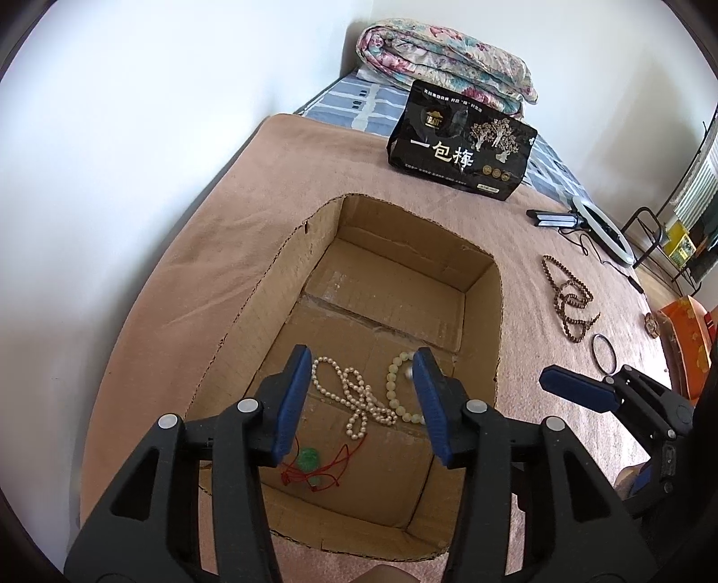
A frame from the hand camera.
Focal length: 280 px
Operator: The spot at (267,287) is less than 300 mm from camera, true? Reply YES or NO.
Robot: YES
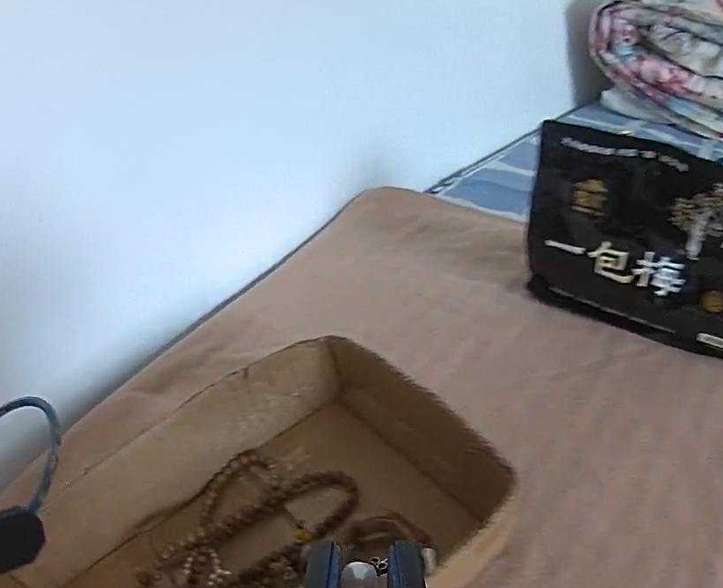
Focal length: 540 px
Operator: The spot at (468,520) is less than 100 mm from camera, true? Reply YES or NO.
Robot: NO
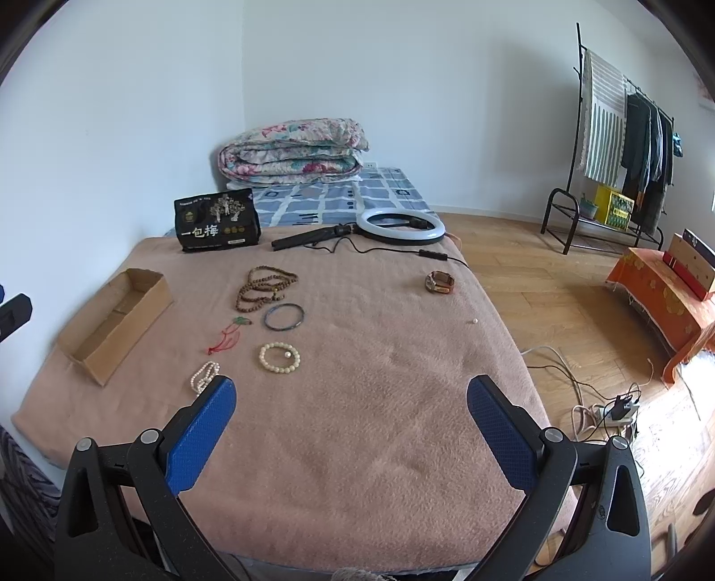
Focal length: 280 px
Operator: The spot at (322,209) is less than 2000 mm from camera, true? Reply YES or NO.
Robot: YES
